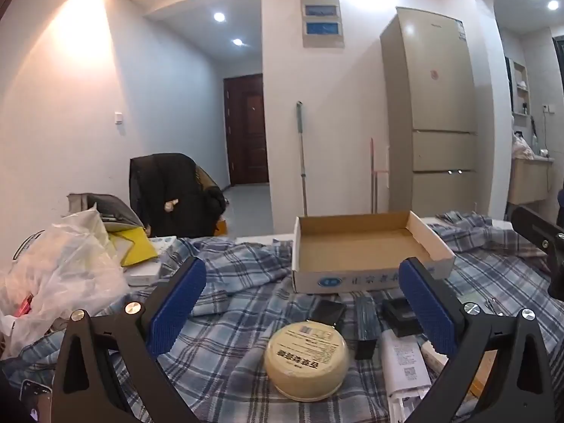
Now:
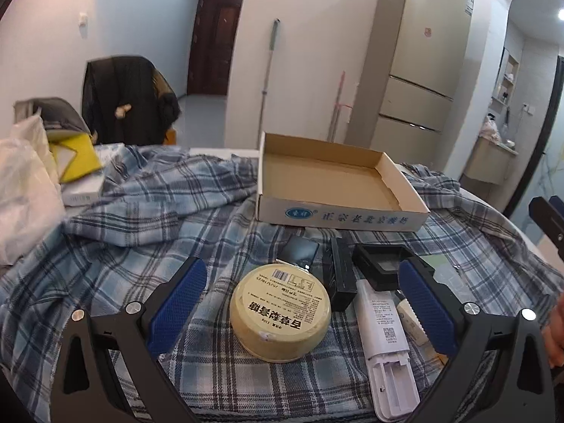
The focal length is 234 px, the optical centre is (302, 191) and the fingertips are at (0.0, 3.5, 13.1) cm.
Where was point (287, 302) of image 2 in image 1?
[309, 349]
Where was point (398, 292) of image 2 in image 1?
[423, 334]
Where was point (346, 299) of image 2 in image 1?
[370, 347]
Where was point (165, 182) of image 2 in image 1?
[215, 267]
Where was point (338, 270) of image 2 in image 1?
[361, 323]
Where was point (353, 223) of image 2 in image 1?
[381, 282]
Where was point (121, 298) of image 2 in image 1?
[178, 353]
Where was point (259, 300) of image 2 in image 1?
[286, 348]
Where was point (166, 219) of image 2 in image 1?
[217, 296]
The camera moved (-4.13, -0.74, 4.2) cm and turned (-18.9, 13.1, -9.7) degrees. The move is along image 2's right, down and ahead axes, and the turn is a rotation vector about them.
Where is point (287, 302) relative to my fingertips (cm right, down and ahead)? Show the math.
In image 1: (309, 349)
Lens distortion: too large to triangulate
Depth ≈ 14.3 cm
Right of the camera ≈ -1.0 cm
Down from the camera ≈ 7.4 cm
From the fingertips = (right, down, depth) - fingertips = (-1.0, 7.4, 14.3) - (0.0, 3.5, 13.1) = (-1.0, 3.9, 1.2) cm
Would closing now pinch that exact spot? no
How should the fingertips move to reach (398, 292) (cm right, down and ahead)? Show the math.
In image 1: (423, 334)
Lens distortion: too large to triangulate
Depth ≈ 21.8 cm
Right of the camera ≈ 10.3 cm
Down from the camera ≈ 10.8 cm
From the fingertips = (right, down, depth) - fingertips = (10.3, 10.8, 21.8) - (0.0, 3.5, 13.1) = (10.3, 7.3, 8.7) cm
Would closing now pinch that exact spot? no
